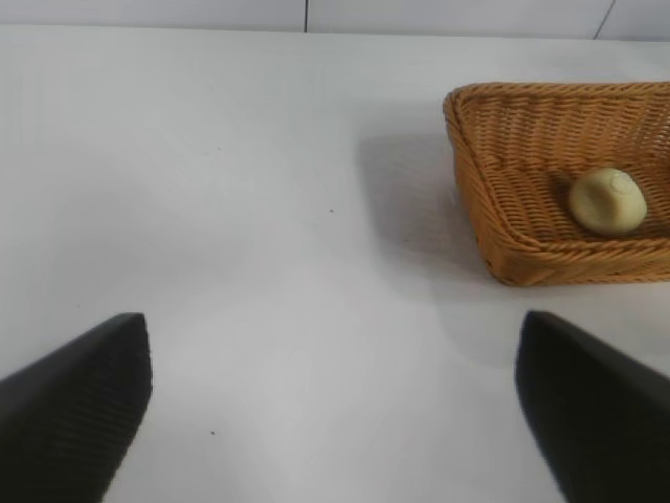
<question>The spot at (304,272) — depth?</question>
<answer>The camera is 445 mm from the spot at (304,272).</answer>
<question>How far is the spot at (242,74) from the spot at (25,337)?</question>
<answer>Estimated: 353 mm.</answer>
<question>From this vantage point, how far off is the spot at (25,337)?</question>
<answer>Roughly 392 mm from the viewpoint.</answer>
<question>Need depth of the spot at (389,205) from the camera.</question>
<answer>The spot at (389,205) sits about 500 mm away.</answer>
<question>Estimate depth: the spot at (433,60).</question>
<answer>Depth: 657 mm.</answer>
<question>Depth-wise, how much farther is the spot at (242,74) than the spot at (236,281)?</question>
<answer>I'd say 173 mm.</answer>
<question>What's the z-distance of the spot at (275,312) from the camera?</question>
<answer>About 419 mm.</answer>
